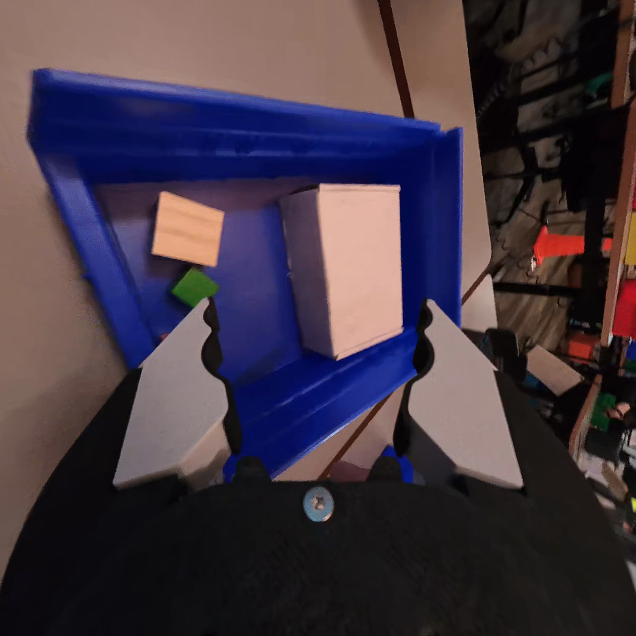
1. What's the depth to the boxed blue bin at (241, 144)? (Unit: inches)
6.5 in
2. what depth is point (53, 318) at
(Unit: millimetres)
175 mm
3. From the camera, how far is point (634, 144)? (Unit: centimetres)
100.9 cm
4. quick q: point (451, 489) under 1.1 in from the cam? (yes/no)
no
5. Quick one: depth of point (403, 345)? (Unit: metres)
0.299 m
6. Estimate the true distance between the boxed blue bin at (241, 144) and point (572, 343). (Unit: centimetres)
568.5 cm
